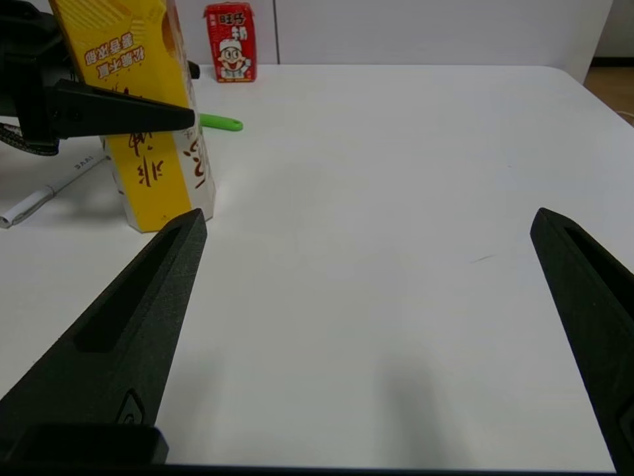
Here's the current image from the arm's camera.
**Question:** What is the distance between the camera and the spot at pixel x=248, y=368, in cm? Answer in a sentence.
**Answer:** Seen from the camera, the spot at pixel x=248, y=368 lies at a depth of 22.7 cm.

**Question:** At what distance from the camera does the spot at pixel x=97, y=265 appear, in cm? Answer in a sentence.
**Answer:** Measured from the camera, the spot at pixel x=97, y=265 is 29.5 cm away.

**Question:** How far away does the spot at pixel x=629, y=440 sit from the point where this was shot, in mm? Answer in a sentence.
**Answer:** From where the picture was taken, the spot at pixel x=629, y=440 is about 81 mm away.

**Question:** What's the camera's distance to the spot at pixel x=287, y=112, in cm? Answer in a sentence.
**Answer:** The spot at pixel x=287, y=112 is at a depth of 49.4 cm.

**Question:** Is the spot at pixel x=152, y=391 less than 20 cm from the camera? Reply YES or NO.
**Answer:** YES

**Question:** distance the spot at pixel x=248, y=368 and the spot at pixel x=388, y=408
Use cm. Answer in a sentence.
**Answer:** The direct distance between the spot at pixel x=248, y=368 and the spot at pixel x=388, y=408 works out to 7.5 cm.

